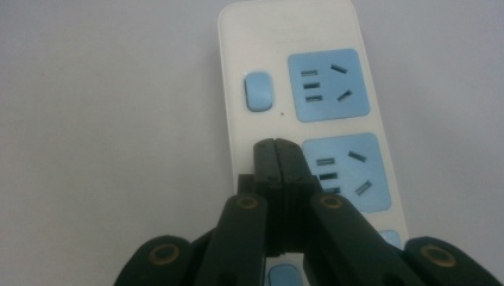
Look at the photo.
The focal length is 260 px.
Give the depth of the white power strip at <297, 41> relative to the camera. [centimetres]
Looking through the camera, the white power strip at <297, 41> is about 13 centimetres away.
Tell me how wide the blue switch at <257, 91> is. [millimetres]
Width-wise, the blue switch at <257, 91> comes in at 13 millimetres.
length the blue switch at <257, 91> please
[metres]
End to end, the blue switch at <257, 91> spans about 0.02 metres.
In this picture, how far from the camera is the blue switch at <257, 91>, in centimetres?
From the viewpoint of this photo, the blue switch at <257, 91> is 12 centimetres away.
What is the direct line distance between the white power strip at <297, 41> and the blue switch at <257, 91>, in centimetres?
Between the white power strip at <297, 41> and the blue switch at <257, 91>, the distance is 3 centimetres.
